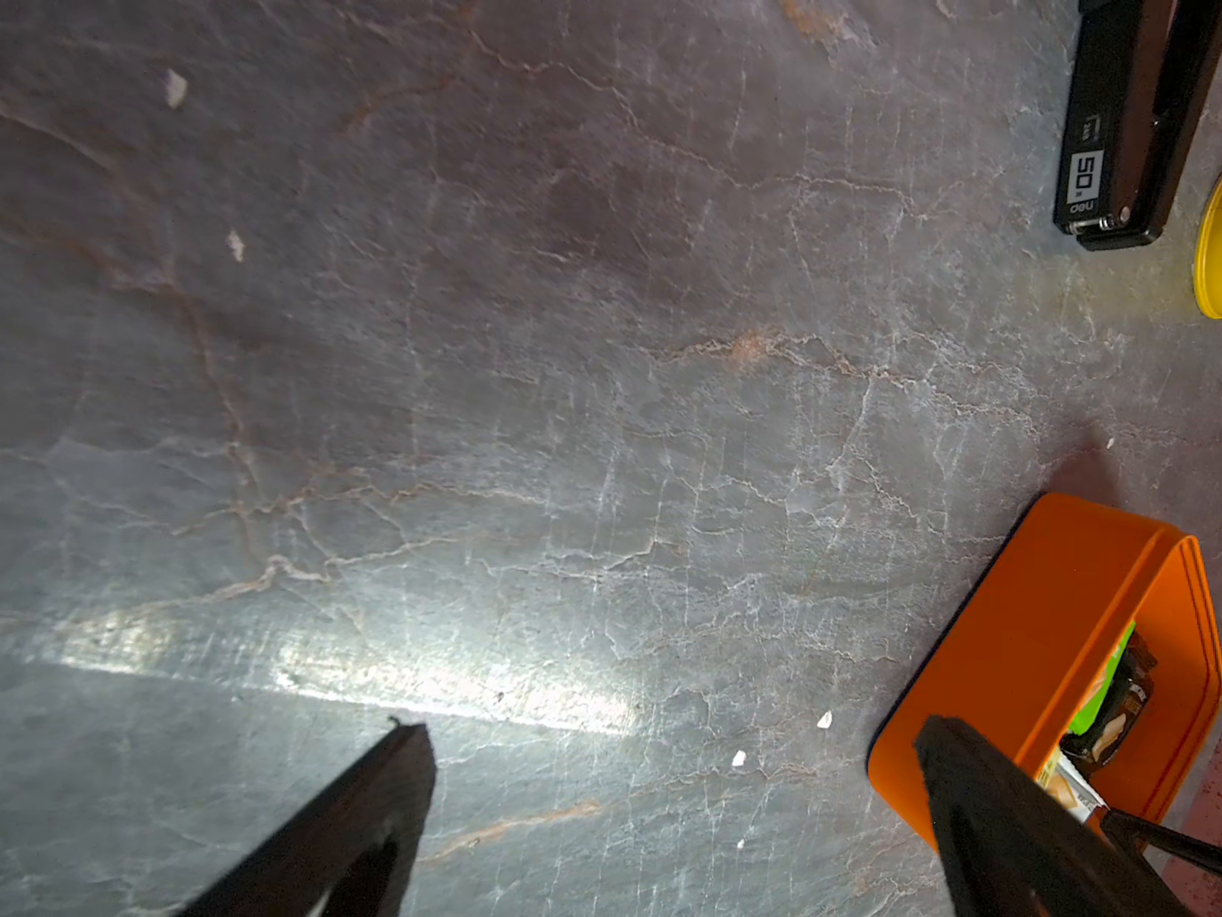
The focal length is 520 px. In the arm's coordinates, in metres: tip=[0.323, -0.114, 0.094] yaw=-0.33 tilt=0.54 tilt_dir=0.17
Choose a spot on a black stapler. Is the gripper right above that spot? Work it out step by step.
Black stapler: at (1149, 46)
Where the gripper would land: (559, 570)
Error right in the picture ≈ 0.249 m
Error up in the picture ≈ 0.178 m
Picture right, in the arm's axes = (cos(yaw), sin(yaw)) = (cos(-0.33), sin(-0.33)) = (0.946, -0.324)
Picture up, in the arm's axes = (-sin(yaw), cos(yaw)) = (0.324, 0.946)
Move = error right × picture right + error up × picture up = 0.249 × (0.946, -0.324) + 0.178 × (0.324, 0.946) = (0.293, 0.088) m
Target = tip + move = (0.323, -0.114) + (0.293, 0.088) = (0.616, -0.026) m
Length of the move = √(0.293² + 0.088²) = 0.306 m
Lined up (within 0.02 m)? 0.306 ≥ 0.02, so no
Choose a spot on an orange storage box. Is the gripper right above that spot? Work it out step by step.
Orange storage box: at (1093, 568)
Where the gripper would land: (559, 570)
Error right in the picture ≈ 0.244 m
Error up in the picture ≈ -0.033 m
Picture right, in the arm's axes = (cos(yaw), sin(yaw)) = (cos(-0.33), sin(-0.33)) = (0.946, -0.324)
Picture up, in the arm's axes = (-sin(yaw), cos(yaw)) = (0.324, 0.946)
Move = error right × picture right + error up × picture up = 0.244 × (0.946, -0.324) + (-0.033) × (0.324, 0.946) = (0.220, -0.110) m
Target = tip + move = (0.323, -0.114) + (0.220, -0.110) = (0.543, -0.224) m
Length of the move = √(0.220² + (-0.110)²) = 0.246 m
Lined up (within 0.02 m)? 0.246 ≥ 0.02, so no
